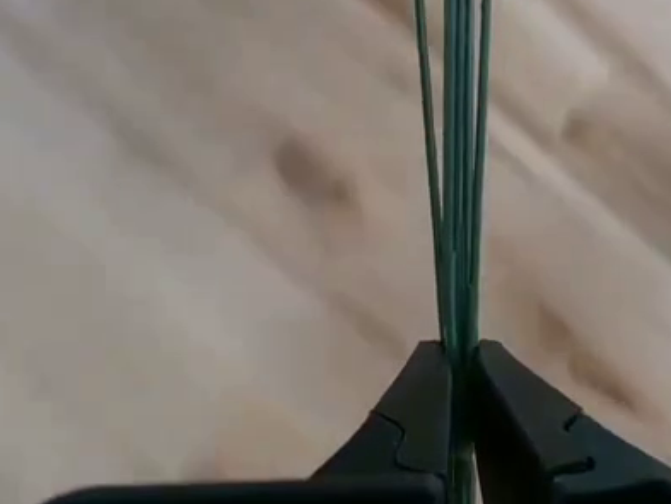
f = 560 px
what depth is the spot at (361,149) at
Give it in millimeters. approx. 207 mm
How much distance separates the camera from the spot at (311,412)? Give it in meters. approx. 0.198 m
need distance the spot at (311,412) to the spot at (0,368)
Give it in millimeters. approx. 108 mm
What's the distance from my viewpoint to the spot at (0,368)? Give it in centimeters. approx. 20.9 cm
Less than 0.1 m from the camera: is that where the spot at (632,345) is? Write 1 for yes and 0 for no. 0
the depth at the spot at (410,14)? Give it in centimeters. approx. 21.2 cm
